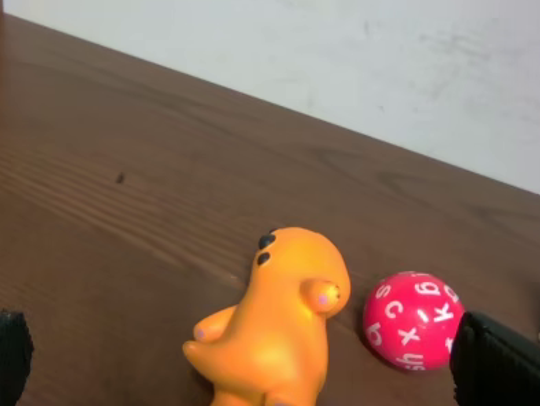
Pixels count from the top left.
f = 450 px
- For someone standing opposite the camera and facing it, is the red lettered ball to their left or right of the orange toy?
- left
- If the orange toy were pushed straight away from the red lettered ball, which way would it move from the camera's view, left or right?
- left
